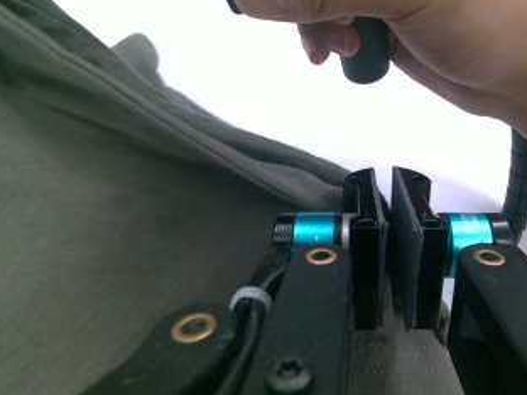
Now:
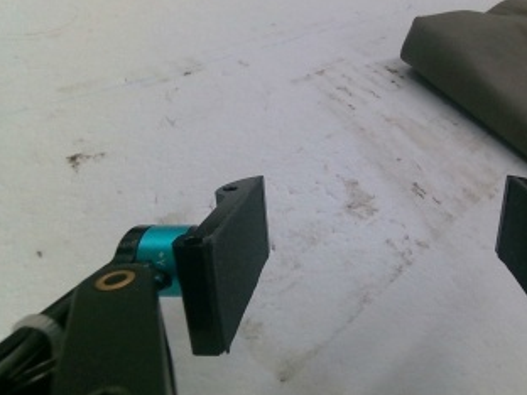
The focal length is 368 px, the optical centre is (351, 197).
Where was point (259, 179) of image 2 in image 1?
on the gripper
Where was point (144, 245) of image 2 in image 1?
on the gripper
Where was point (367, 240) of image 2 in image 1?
out of view
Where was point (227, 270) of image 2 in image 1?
on the gripper
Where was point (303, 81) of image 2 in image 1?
out of view
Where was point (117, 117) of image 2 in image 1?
out of view
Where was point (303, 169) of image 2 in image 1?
out of view
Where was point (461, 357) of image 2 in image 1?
out of view
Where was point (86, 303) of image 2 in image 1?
on the gripper
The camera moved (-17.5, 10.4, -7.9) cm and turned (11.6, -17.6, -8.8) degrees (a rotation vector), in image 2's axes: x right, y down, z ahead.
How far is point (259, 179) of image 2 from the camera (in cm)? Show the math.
In image 1: it moves with the camera, so can't triangulate
Depth by eye: about 10.2 cm
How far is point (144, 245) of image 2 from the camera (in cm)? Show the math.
In image 1: it moves with the camera, so can't triangulate
Depth by eye: about 7.7 cm
